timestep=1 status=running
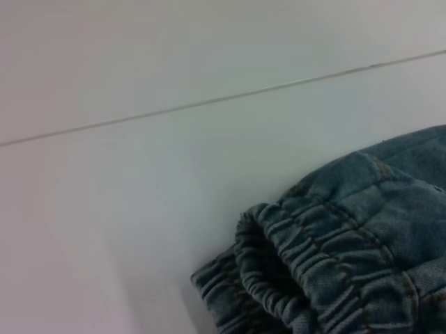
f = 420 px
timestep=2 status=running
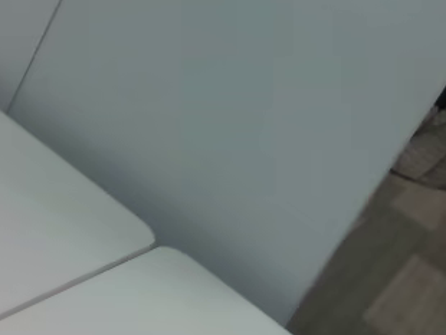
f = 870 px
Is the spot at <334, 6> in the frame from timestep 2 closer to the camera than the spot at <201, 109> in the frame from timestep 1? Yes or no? No.
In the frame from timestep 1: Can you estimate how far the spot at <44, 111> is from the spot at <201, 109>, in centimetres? 11.9
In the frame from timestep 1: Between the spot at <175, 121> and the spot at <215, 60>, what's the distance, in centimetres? 9.5
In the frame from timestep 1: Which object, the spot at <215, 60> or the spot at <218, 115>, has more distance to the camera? spot at <215, 60>
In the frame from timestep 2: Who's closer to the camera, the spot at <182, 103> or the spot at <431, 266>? spot at <182, 103>
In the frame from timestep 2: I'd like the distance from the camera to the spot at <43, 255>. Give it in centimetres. 72.4
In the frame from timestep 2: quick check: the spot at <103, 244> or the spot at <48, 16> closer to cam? spot at <103, 244>
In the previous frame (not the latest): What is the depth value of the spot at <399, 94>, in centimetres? 38.0
